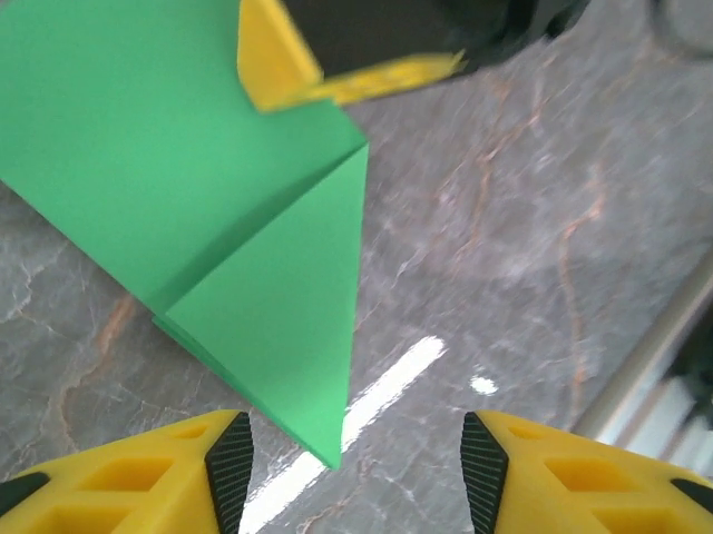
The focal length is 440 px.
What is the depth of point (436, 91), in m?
0.229
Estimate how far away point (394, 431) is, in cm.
19.5
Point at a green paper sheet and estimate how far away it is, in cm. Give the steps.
Pixel: (216, 206)
Edge pixels: (124, 285), (284, 112)
Span in the image = sqrt((284 - 124)^2 + (285 - 112)^2) = 236 px
Physical span ≈ 8.0 cm
Distance = focal length * physical span / span in the image = 440 * 8.0 / 236 = 14.9 cm
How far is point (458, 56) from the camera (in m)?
0.117
